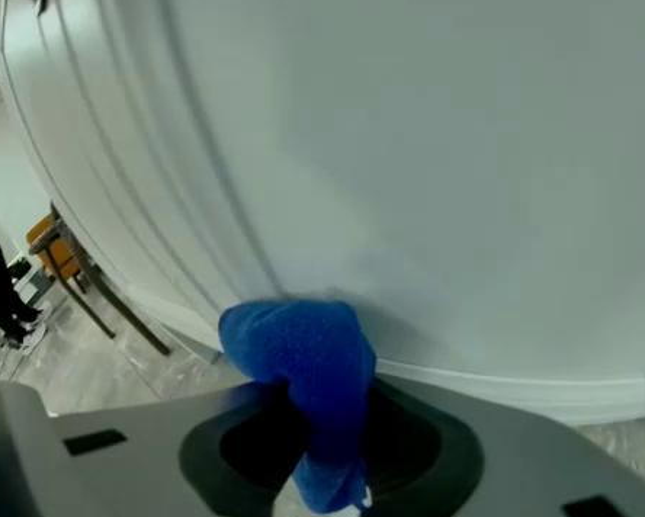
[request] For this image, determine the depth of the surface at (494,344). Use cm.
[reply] 5.9 cm from the camera.
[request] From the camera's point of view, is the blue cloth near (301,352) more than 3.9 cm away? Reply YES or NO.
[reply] YES.
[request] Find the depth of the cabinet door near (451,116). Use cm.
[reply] Looks like 2.9 cm.
